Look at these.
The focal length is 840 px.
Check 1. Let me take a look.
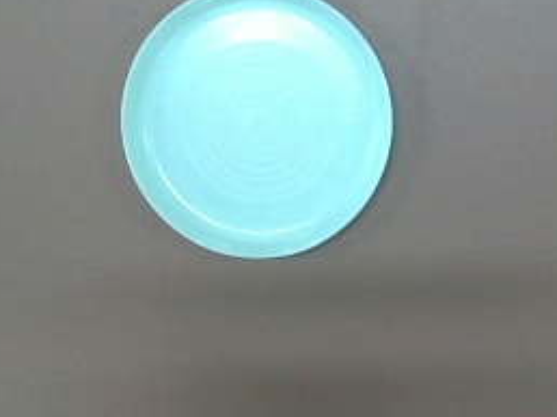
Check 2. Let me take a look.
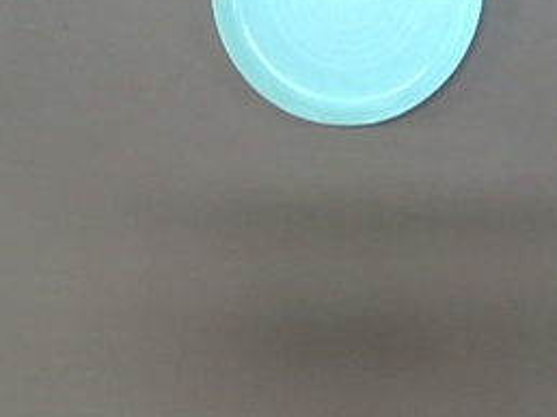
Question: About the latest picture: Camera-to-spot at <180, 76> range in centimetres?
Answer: 62.1

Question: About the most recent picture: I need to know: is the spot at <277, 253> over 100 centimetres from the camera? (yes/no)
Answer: No

